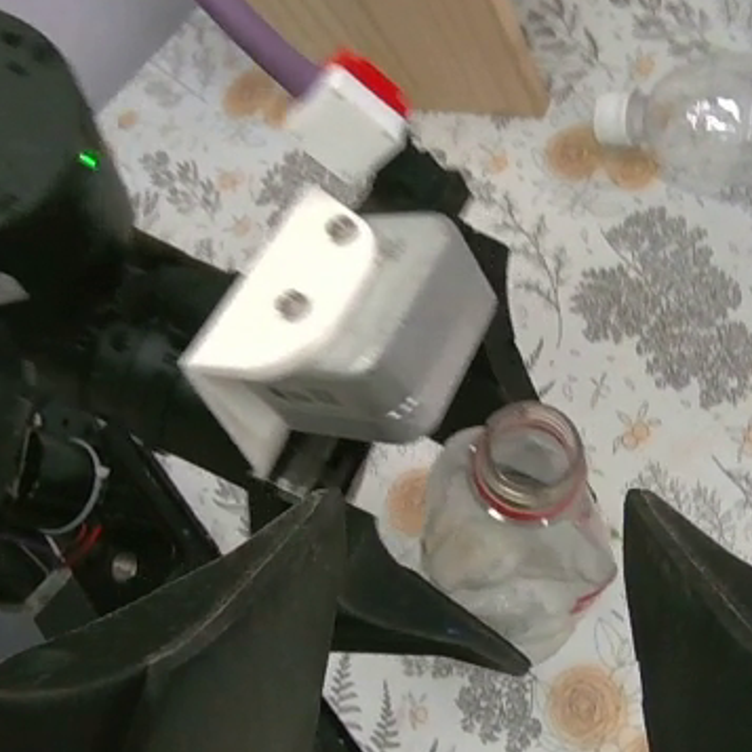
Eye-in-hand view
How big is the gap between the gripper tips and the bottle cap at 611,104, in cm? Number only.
37.9
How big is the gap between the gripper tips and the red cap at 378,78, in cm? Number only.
8.7
